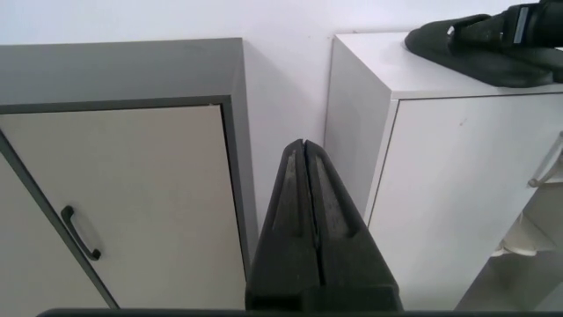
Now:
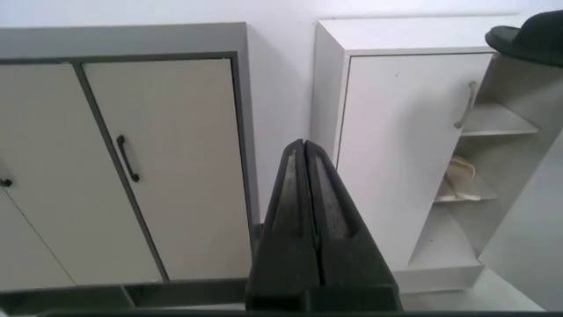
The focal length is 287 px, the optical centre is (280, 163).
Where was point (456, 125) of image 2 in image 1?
[531, 183]
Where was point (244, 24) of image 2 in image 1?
[239, 40]
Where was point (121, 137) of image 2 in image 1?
[69, 208]
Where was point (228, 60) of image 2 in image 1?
[217, 106]
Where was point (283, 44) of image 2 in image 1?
[290, 64]
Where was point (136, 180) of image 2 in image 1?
[97, 257]
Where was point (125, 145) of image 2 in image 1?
[75, 218]
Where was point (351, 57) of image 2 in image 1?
[400, 101]
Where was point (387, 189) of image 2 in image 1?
[428, 255]
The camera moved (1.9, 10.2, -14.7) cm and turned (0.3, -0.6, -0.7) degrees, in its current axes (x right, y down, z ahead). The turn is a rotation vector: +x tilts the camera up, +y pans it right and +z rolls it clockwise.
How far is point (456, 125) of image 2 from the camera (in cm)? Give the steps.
In image 1: (531, 183)
Lens distortion: small
Corrected for the turn = (531, 183) rotated by (-0.3, 0.6, 0.7) degrees = (536, 188)
Parallax in x = 536 − 456 = 80 px
Pixels from centre = 536 − 280 = 256 px
Depth = (focal length × move right − pixels from centre × move ahead) ÷ parallax = (287 × 1.9 − 256 × (-14.7)) ÷ 80 = (545.3 − (-3763.2)) ÷ 80 = 4308.5 ÷ 80 = 53.9 cm
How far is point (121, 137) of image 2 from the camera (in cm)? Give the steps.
In image 1: (69, 208)
Lens distortion: small
Corrected for the turn = (69, 208) rotated by (-0.3, 0.6, 0.7) degrees = (73, 207)
Parallax in y = 207 − 137 = 70 px
Pixels from centre = 207 − 163 = 44 px
Depth = (focal length × move down − pixels from centre × move ahead) ÷ parallax = (287 × 10.2 − 44 × (-14.7)) ÷ 70 = (2927.4 − (-646.8)) ÷ 70 = 3574.2 ÷ 70 = 51.1 cm
